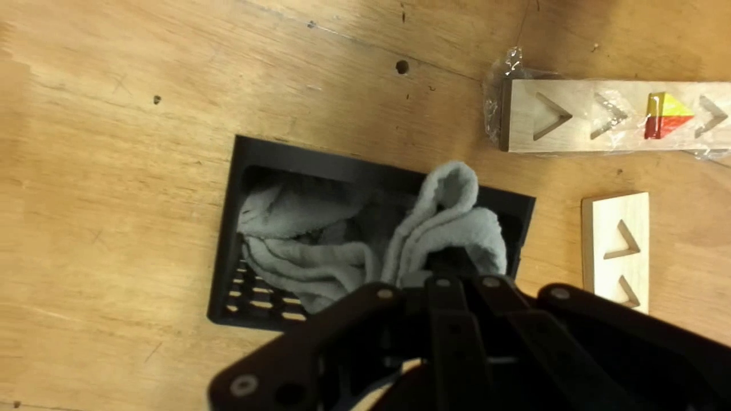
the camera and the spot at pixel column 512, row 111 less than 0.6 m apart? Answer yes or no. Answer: Yes
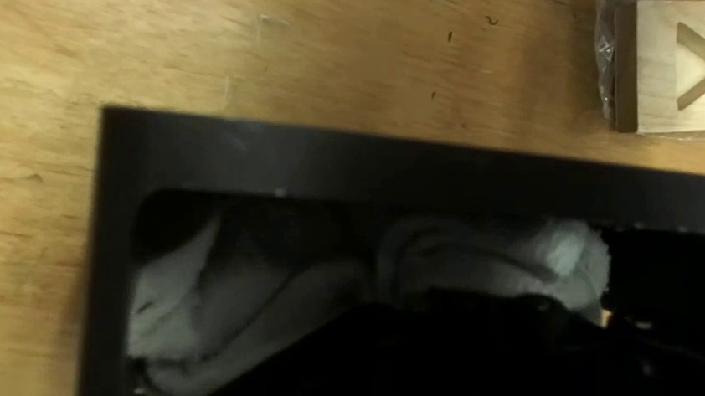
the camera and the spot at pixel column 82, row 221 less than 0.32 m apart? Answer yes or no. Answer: Yes
